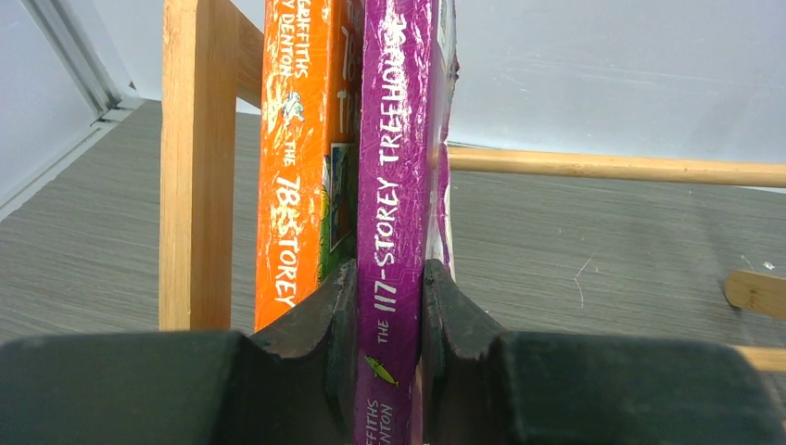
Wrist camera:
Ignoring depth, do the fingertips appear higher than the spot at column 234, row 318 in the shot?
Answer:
yep
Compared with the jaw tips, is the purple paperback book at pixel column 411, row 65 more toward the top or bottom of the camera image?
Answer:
top
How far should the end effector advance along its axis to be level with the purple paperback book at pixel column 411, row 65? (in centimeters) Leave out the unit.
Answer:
2.5
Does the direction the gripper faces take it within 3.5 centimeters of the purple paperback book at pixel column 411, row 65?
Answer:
nope
